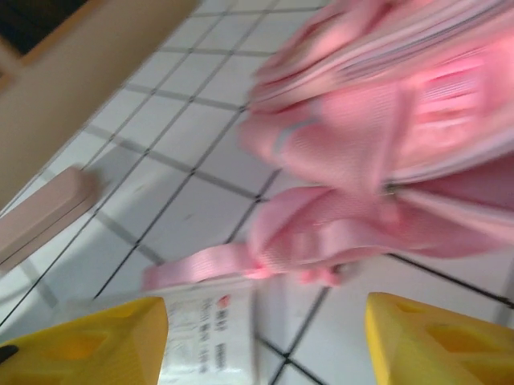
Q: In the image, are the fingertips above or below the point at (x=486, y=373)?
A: In the image, the fingertips are above the point at (x=486, y=373).
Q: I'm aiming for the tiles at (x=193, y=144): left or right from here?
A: The tiles at (x=193, y=144)? left.
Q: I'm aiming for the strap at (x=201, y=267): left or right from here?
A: The strap at (x=201, y=267)? left.
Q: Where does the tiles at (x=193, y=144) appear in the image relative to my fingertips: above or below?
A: In the image, the tiles at (x=193, y=144) is above the fingertips.
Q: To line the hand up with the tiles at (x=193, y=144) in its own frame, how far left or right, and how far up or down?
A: The gripper should go 0.082 m left and 0.046 m down.
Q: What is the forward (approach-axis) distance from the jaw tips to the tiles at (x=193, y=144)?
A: 0.311 m ahead.
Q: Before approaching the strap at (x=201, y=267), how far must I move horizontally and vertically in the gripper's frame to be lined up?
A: In the gripper's frame, pointing the fingers straight at the strap at (x=201, y=267) calls for a shift of 0.052 m left and 0.112 m down.
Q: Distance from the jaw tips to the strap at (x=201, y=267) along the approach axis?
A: The strap at (x=201, y=267): 0.157 m.
